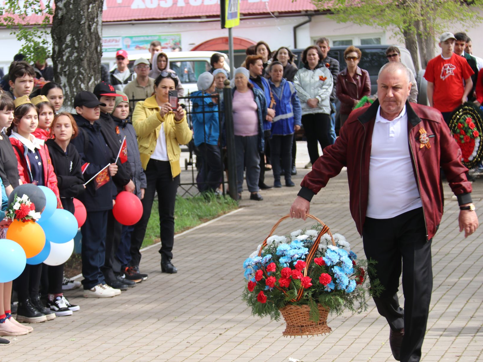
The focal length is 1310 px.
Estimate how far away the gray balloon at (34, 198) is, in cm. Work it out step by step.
Edges: (8, 197), (45, 198)
Actual size ≈ 29.8 cm
Size in pixels = √((45 − 8)² + (198 − 197)²) = 37 px
Distance from the camera = focal length × actual size / size in pixels = 1310 × 29.8 / 37 = 1055.1 cm
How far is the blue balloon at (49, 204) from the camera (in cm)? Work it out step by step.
Edges: (44, 186), (47, 219)
Actual size ≈ 27.6 cm
Size in pixels = √((47 − 44)² + (219 − 186)²) = 33 px
Distance from the camera = focal length × actual size / size in pixels = 1310 × 27.6 / 33 = 1095.6 cm
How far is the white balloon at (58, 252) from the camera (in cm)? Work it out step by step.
Edges: (43, 262), (73, 239)
Actual size ≈ 33.7 cm
Size in pixels = √((73 − 43)² + (262 − 239)²) = 38 px
Distance from the camera = focal length × actual size / size in pixels = 1310 × 33.7 / 38 = 1161.8 cm
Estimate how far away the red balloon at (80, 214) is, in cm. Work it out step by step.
Edges: (76, 198), (78, 227)
Actual size ≈ 27.5 cm
Size in pixels = √((78 − 76)² + (227 − 198)²) = 29 px
Distance from the camera = focal length × actual size / size in pixels = 1310 × 27.5 / 29 = 1242.2 cm
